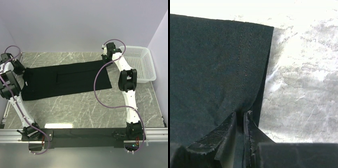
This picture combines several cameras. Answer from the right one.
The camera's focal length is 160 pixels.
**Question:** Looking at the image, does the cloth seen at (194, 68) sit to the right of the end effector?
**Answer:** no

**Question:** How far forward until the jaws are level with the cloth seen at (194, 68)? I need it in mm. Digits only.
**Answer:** 26

